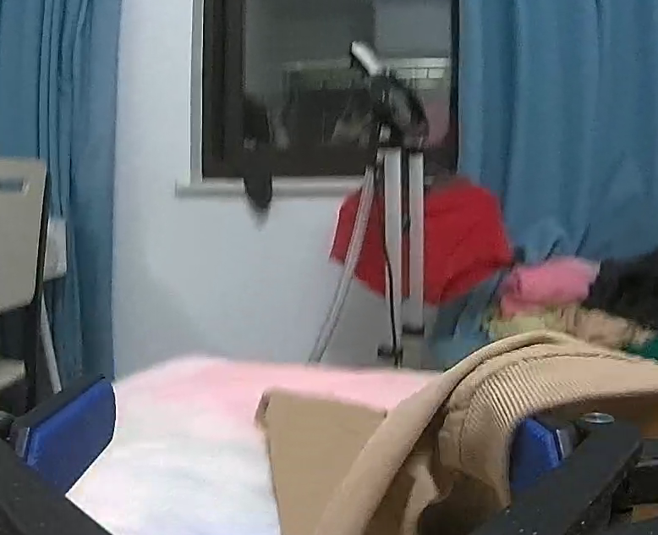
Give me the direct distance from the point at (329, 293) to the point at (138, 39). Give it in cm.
about 99 cm
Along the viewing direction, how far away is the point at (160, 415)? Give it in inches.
about 23 in
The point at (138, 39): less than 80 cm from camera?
no
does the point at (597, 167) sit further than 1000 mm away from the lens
yes
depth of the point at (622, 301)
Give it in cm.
about 138 cm
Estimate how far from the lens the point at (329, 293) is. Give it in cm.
about 181 cm
